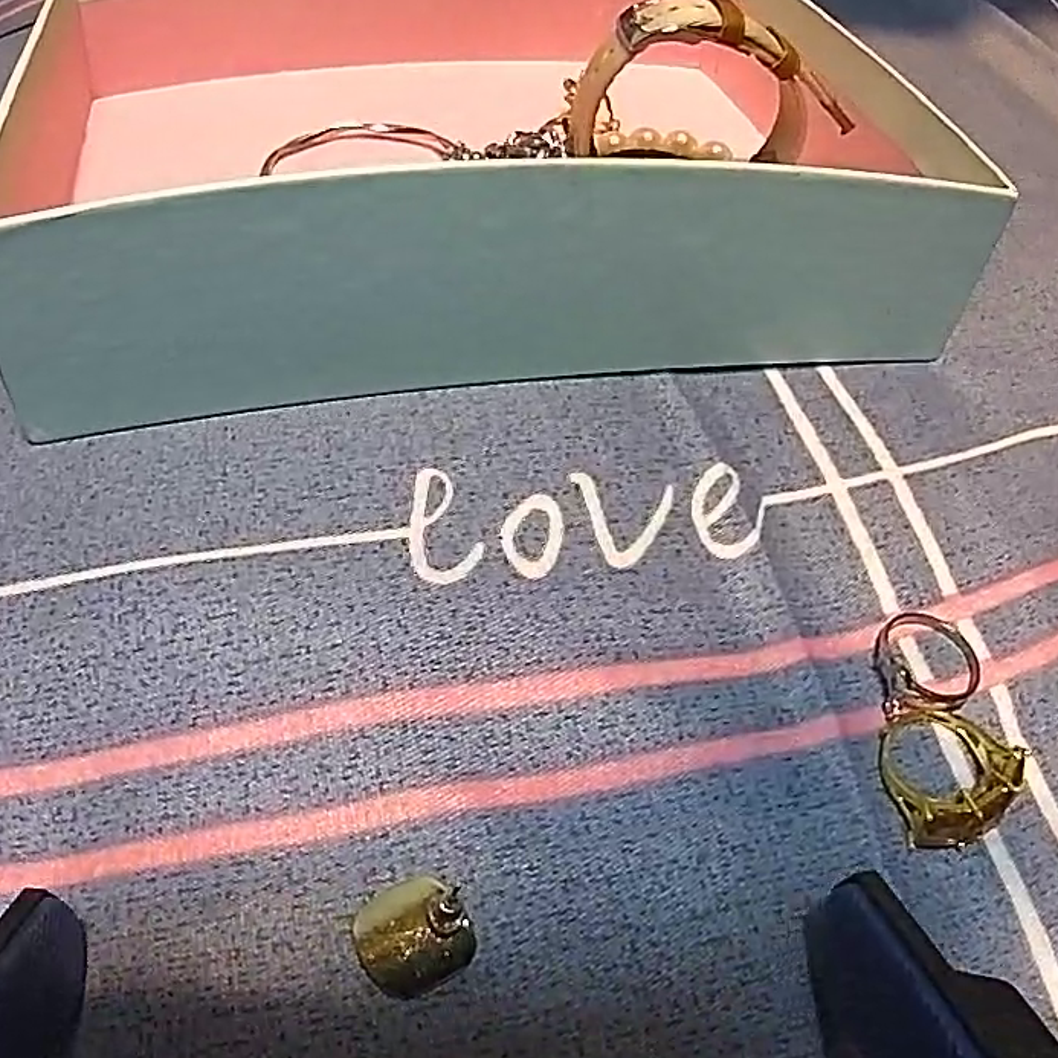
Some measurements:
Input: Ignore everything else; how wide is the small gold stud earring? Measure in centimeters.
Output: Roughly 1.6 cm.
